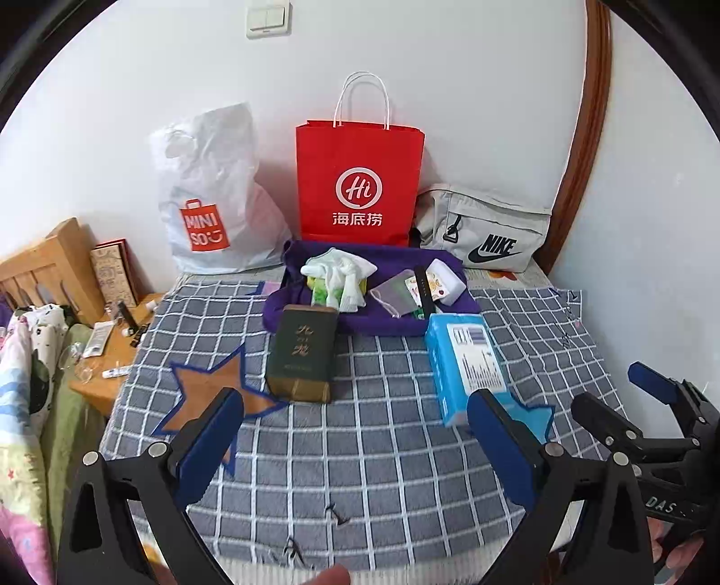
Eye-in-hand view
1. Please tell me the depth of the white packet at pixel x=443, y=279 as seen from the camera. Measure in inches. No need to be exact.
Roughly 19 inches
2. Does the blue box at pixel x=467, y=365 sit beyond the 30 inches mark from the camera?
No
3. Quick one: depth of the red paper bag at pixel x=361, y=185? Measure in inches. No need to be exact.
Roughly 19 inches
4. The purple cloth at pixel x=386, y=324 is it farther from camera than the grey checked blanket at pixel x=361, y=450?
Yes
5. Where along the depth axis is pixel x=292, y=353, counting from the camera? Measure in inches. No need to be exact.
Roughly 13 inches
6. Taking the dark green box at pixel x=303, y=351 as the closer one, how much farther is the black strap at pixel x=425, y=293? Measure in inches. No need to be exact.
Roughly 6 inches
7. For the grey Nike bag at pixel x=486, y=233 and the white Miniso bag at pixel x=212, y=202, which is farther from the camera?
The grey Nike bag
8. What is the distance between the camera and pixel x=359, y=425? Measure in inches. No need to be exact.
Roughly 13 inches
